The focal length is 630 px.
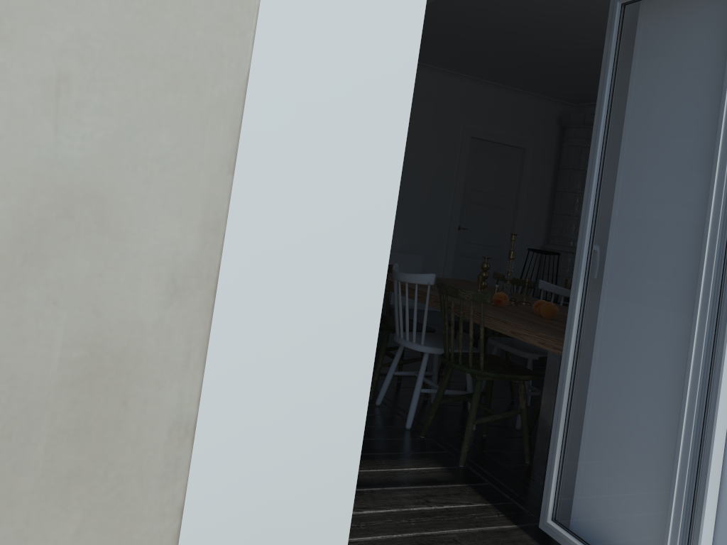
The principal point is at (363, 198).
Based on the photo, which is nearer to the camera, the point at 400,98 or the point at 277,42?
the point at 277,42

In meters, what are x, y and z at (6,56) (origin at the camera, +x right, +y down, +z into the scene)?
(-0.48, -0.19, 0.84)

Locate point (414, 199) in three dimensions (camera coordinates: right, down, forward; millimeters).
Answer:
(660, 13, 8020)

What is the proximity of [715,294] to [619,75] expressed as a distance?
1526 centimetres

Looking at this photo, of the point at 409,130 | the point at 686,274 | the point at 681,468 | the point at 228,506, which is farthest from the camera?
the point at 686,274

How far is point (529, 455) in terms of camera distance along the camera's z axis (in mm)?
3090

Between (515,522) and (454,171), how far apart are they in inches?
239

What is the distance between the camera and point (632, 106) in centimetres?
1571

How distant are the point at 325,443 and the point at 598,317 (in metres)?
15.1

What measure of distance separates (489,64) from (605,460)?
35.4 ft

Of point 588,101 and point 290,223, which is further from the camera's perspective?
point 588,101

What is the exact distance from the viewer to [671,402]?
14741 millimetres

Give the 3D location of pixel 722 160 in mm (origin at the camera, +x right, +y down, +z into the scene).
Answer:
(1062, -112, 1851)

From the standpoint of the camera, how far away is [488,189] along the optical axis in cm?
854

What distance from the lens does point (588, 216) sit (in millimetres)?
2296

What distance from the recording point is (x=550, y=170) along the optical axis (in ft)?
29.2

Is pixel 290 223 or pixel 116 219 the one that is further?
pixel 290 223

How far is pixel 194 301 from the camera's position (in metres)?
0.95

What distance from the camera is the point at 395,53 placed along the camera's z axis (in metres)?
1.18

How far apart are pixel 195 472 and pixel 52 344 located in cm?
35

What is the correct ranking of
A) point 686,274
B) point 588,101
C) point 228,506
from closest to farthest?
point 228,506
point 588,101
point 686,274

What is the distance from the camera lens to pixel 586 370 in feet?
47.8

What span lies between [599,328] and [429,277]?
12958 mm
